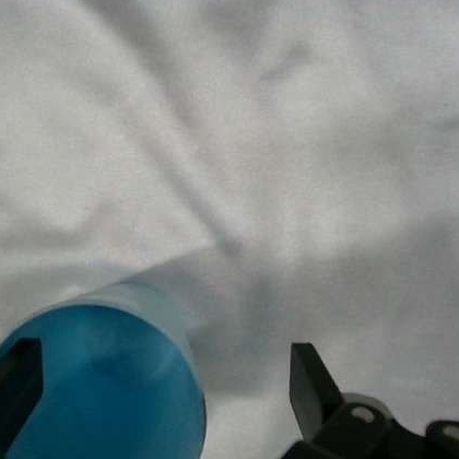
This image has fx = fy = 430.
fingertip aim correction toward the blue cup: left: 2.5cm; down: 3.8cm
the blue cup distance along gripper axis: 4.5cm
